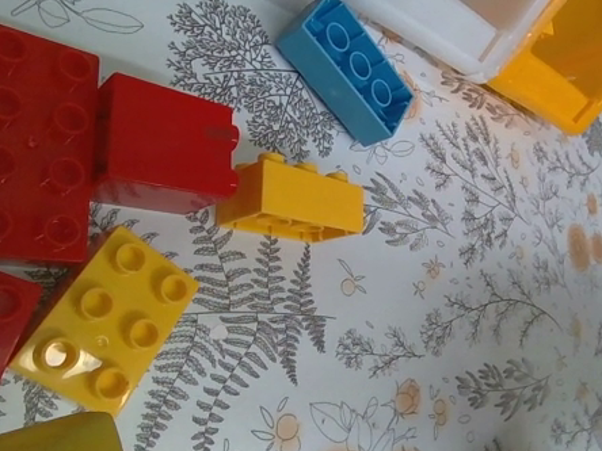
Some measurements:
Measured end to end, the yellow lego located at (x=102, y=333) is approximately 0.046 metres.
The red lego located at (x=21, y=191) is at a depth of 0.139 metres.
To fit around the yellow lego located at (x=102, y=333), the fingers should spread 0.031 metres.
